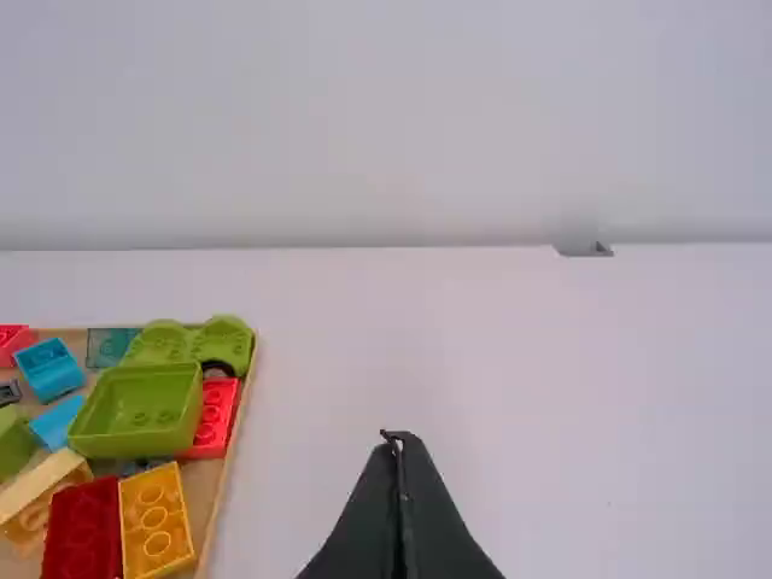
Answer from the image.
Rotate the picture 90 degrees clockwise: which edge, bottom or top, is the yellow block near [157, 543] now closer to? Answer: top
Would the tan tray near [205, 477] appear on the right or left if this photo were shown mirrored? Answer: right
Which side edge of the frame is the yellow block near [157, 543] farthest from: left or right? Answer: right
